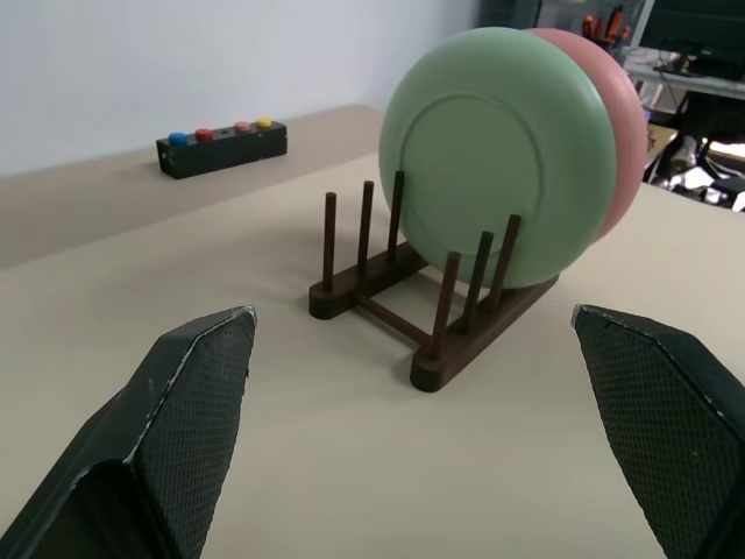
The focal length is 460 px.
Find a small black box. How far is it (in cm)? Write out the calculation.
Position in the image: (222, 146)
Endpoints: (159, 158), (286, 138)
Size in the image = sqrt((286 - 159)**2 + (158 - 138)**2) = 129 px
Actual size ~ 17.2 cm
Depth = focal length * actual size / size in the image = 460 * 17.2 / 129 = 61.3 cm
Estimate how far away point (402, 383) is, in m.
0.30
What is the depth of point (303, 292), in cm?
37.9
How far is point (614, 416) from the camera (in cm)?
8.6
